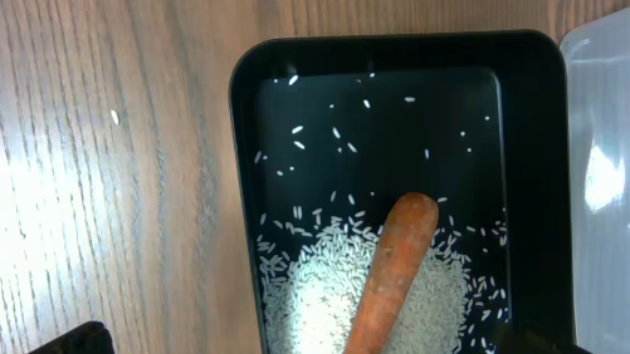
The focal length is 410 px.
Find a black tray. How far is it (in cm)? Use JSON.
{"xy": [483, 79], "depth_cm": 25.6}
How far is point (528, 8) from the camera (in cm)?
26.6
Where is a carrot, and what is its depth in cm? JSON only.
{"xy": [411, 224], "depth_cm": 22.2}
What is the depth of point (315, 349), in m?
0.243
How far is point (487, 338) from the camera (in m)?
0.276
